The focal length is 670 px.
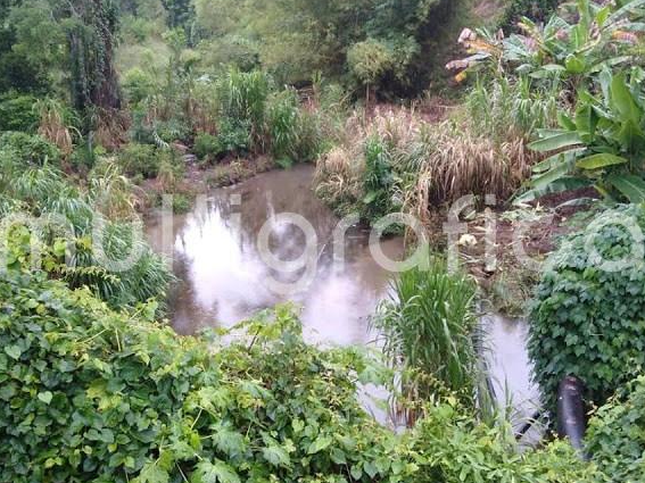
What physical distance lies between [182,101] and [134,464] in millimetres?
9954

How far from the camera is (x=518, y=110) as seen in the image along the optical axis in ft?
26.9

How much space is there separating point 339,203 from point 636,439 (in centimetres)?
627

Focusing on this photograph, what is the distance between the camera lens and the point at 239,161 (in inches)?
428

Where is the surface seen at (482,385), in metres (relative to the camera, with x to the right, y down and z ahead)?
(1.10, 0.99, 4.55)

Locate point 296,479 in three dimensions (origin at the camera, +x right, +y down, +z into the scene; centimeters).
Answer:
(-10, 92, 258)

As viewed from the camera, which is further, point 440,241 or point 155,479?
point 440,241

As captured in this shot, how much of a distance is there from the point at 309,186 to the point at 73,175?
11.0ft

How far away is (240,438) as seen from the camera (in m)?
2.47

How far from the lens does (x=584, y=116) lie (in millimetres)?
5815

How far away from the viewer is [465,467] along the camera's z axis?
2.53 meters

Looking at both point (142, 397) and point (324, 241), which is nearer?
point (142, 397)

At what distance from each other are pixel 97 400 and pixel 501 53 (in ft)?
30.3

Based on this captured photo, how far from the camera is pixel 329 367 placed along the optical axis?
284 cm

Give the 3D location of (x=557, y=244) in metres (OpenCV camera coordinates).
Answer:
(2.02, 0.03, 5.72)

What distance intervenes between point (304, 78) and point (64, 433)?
12.1 m

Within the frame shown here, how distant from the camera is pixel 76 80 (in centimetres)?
1077

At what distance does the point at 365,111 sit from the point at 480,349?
7715 mm

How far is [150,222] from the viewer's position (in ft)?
29.2

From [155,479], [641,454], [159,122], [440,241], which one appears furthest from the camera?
[159,122]

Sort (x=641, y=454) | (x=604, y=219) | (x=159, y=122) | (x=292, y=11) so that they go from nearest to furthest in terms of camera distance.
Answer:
(x=641, y=454) < (x=604, y=219) < (x=159, y=122) < (x=292, y=11)

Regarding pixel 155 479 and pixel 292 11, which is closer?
pixel 155 479

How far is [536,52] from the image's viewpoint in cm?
927
